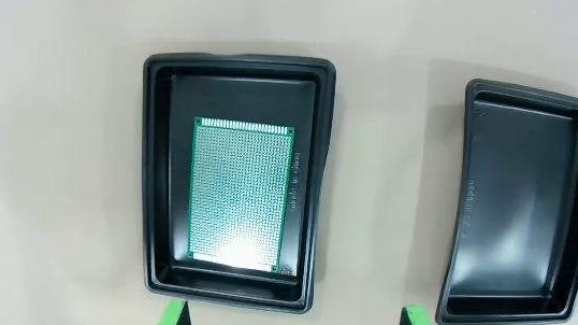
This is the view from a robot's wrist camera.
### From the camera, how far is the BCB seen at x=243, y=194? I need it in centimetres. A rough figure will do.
approx. 31 cm

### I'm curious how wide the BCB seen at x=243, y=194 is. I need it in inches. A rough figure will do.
approx. 3 in

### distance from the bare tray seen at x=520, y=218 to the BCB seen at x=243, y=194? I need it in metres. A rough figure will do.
approx. 0.23 m

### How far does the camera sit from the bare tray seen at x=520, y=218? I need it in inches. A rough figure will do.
approx. 11 in

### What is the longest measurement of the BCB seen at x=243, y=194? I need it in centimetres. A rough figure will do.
approx. 12 cm

